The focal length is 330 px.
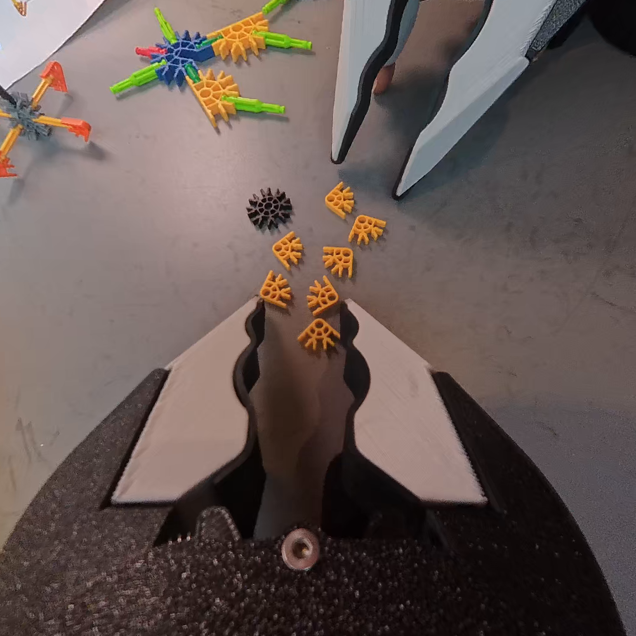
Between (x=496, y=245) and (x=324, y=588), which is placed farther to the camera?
(x=496, y=245)

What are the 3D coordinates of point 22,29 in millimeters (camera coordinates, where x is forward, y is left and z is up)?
(225, 195, 188)

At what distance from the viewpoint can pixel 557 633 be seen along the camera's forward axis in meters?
0.045

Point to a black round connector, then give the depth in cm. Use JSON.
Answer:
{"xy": [269, 208], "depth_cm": 17.8}

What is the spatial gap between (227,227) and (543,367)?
0.163 m

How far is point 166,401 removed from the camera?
0.082 metres

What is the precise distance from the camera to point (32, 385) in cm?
15.0

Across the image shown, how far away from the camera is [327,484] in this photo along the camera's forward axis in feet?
0.434

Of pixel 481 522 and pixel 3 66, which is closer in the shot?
pixel 481 522

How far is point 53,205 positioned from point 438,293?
0.211 metres

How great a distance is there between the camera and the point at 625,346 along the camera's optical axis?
147mm

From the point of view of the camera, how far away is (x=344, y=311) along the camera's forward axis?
0.440 feet

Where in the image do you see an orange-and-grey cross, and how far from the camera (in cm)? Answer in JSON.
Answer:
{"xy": [24, 118], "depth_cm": 18.7}

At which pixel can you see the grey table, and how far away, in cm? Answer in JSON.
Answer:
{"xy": [126, 285], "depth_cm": 16.6}

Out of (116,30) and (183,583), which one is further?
(116,30)

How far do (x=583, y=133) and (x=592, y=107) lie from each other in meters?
0.019

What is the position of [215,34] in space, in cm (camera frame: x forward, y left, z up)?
(21.3, 6.4, 17.2)

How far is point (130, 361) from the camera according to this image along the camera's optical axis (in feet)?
0.501

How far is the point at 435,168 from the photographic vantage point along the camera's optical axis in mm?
182

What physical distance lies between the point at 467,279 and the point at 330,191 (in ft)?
0.270
